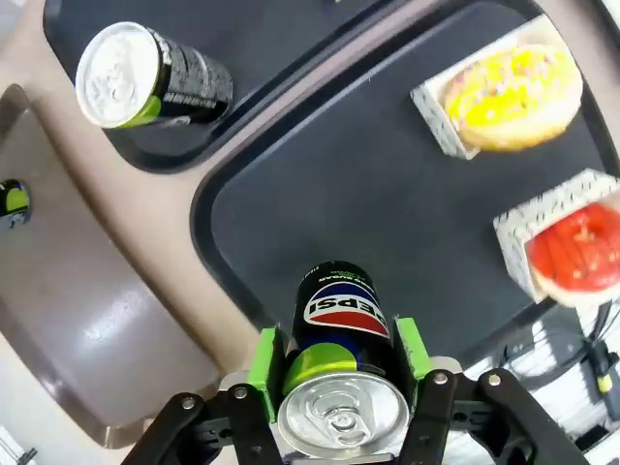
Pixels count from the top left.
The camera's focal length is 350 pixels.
the spot at pixel (201, 139) camera range = 25.7 centimeters
distance from the spot at pixel (591, 152) to the Pepsi can near (340, 320) = 26.3 centimeters
depth reading for the Pepsi can near (340, 320) = 14.4 centimeters
closest to lens, the spot at pixel (513, 138) or the spot at pixel (294, 77) = The spot at pixel (513, 138)
